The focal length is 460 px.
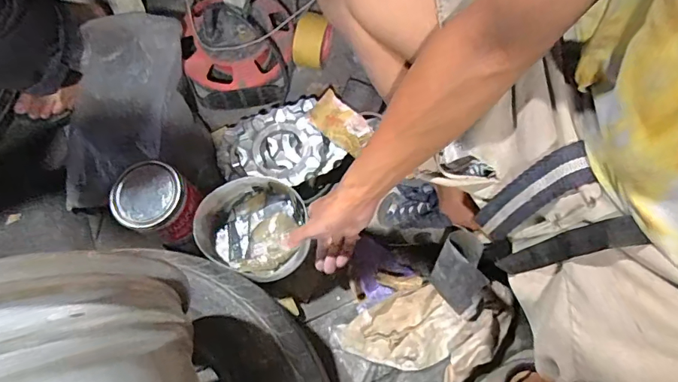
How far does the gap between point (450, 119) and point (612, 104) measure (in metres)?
0.142

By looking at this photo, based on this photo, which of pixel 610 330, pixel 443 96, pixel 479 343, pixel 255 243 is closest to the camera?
pixel 610 330

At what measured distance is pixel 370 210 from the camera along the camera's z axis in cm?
57.6

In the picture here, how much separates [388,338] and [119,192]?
17.12 inches

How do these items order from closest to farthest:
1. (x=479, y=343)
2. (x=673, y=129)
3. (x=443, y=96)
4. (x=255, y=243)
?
(x=673, y=129) < (x=443, y=96) < (x=479, y=343) < (x=255, y=243)

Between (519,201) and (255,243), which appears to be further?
(255,243)

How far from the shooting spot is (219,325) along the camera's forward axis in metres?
0.554

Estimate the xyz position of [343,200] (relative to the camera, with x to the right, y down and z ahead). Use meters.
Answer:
(0.006, 0.012, 0.564)

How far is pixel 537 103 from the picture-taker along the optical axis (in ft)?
1.402

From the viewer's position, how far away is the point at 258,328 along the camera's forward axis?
545 millimetres

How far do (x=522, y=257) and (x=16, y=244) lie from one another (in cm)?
77.6

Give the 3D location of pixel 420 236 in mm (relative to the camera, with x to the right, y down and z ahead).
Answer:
(122, 68, 683)

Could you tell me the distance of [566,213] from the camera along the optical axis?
399mm

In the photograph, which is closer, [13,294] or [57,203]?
[13,294]

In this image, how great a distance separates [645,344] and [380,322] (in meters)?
0.364

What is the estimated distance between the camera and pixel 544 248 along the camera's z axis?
42.9 cm

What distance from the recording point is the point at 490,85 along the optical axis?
1.388 feet

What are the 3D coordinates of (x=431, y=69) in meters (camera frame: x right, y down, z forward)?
(0.086, -0.114, 0.429)

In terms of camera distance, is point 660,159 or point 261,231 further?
point 261,231

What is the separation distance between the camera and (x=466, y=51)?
1.324ft

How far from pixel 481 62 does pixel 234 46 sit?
18.68 inches

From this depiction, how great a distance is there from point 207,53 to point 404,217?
1.384ft

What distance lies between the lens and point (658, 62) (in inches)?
10.67
